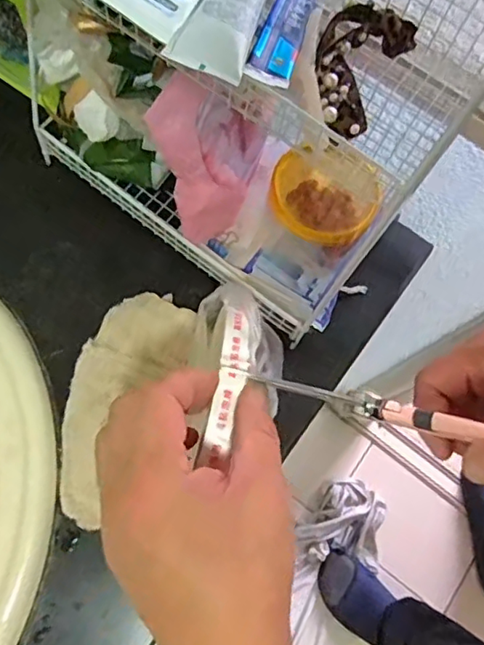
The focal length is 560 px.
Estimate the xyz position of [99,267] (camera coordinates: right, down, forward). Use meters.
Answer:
(-0.136, -0.053, 0.530)

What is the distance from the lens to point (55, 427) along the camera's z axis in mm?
474

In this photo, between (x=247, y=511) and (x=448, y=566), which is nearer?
(x=247, y=511)

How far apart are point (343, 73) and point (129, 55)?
0.16 metres

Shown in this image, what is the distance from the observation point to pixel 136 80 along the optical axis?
41.6 centimetres

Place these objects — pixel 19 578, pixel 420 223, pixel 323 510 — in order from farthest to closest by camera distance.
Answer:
1. pixel 323 510
2. pixel 420 223
3. pixel 19 578

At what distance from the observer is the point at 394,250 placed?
0.54 m

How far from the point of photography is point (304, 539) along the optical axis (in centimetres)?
118.4

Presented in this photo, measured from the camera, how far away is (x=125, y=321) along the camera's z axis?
48.2cm

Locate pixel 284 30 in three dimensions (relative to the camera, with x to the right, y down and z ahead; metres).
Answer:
(0.027, -0.186, 0.349)

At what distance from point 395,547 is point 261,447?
1.04 metres

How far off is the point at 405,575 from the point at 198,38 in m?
1.17

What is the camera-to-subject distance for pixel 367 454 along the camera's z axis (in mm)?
1282

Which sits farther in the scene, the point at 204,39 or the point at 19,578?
the point at 19,578

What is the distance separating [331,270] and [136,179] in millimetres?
183

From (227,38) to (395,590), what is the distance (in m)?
1.16

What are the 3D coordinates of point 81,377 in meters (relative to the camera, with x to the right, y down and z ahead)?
(-0.138, 0.046, 0.483)

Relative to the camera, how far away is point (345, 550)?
119.7cm

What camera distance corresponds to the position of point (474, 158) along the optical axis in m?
0.46

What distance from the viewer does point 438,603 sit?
46.65 inches

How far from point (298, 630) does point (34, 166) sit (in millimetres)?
982

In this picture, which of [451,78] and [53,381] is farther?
[53,381]

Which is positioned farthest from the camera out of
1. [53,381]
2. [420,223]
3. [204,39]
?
[420,223]
